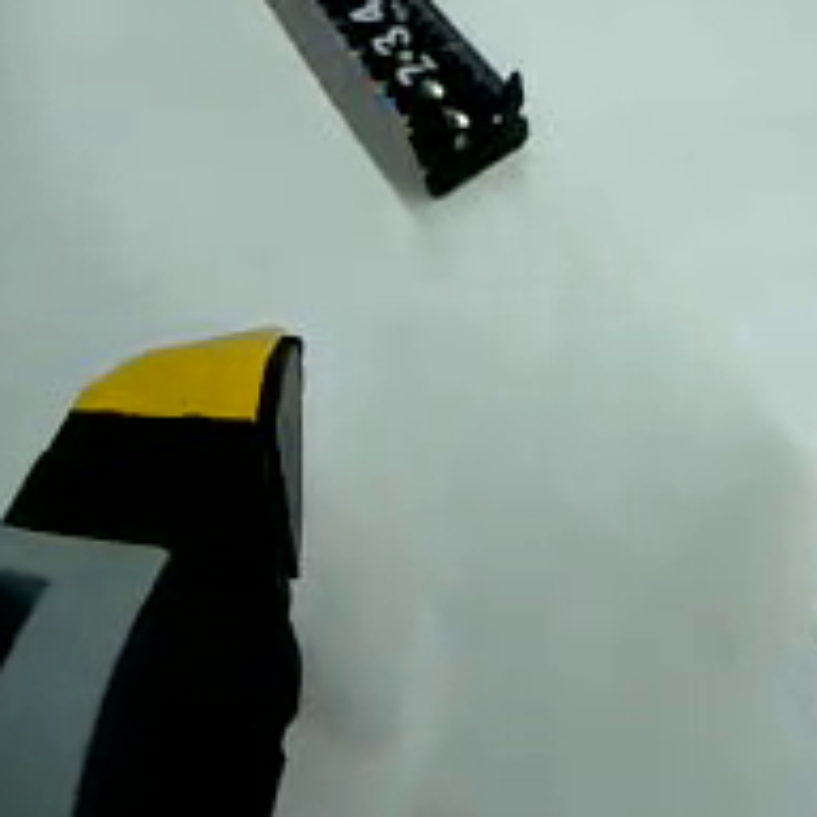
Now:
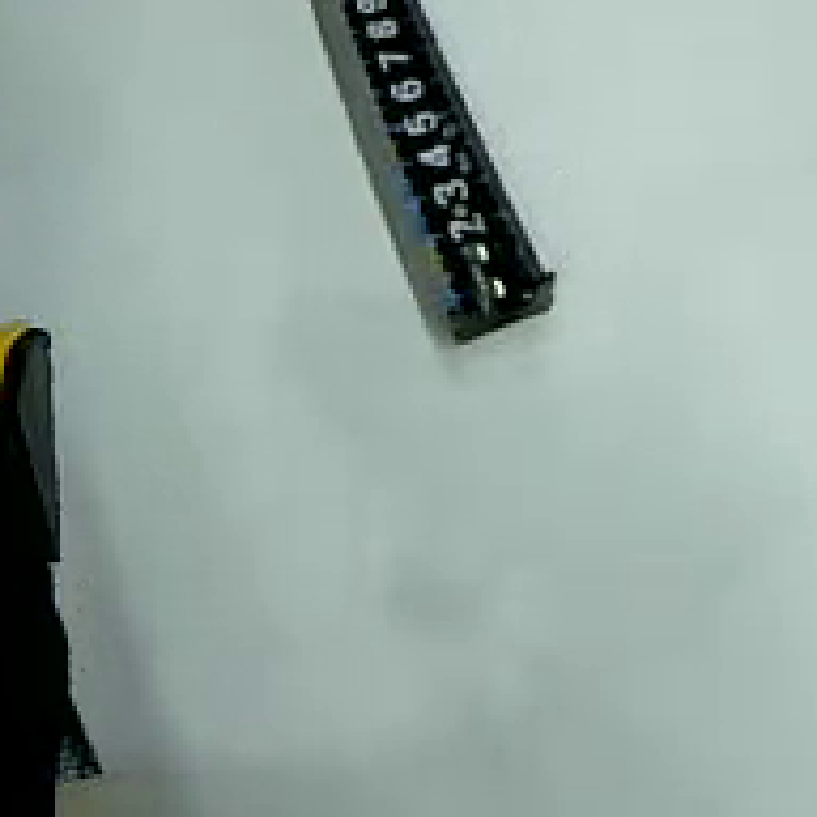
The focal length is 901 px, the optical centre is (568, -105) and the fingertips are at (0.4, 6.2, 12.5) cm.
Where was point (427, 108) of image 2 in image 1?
out of view
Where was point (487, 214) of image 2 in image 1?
[435, 52]
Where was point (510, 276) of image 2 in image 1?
[473, 105]
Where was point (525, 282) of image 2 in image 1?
[491, 106]
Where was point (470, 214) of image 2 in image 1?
[417, 57]
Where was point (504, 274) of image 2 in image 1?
[466, 105]
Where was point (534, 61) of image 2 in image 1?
out of view
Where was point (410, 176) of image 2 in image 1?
[347, 35]
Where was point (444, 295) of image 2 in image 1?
[409, 145]
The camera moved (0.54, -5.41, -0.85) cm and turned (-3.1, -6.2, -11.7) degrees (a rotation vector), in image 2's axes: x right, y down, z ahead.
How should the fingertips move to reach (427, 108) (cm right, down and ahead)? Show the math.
Same point in image 1: out of view, so can't triangulate
Estimated depth ≈ 21.5 cm
Right of the camera = (x - centre x) * depth / focal length = (427 - 568) * 21.5 / 901 = -3.4 cm
Down from the camera = (y - centre y) * depth / focal length = (108 - (-105)) * 21.5 / 901 = 5.1 cm
Offset = (right, down, depth) - fingertips = (-3.4, 5.1, 21.5) - (0.4, 6.2, 12.5) = (-3.8, -1.1, 9.0) cm
Would closing now pinch that exact spot? no
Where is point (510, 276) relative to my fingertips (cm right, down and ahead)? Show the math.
Same point in image 1: (473, 105)
Lens distortion: too large to triangulate
Estimated depth ≈ 18.6 cm
Right of the camera ≈ -1.3 cm
Down from the camera ≈ 8.4 cm
Offset = (right, down, depth) - fingertips = (-1.3, 8.4, 18.6) - (0.4, 6.2, 12.5) = (-1.7, 2.2, 6.1) cm
Would closing now pinch that exact spot? no
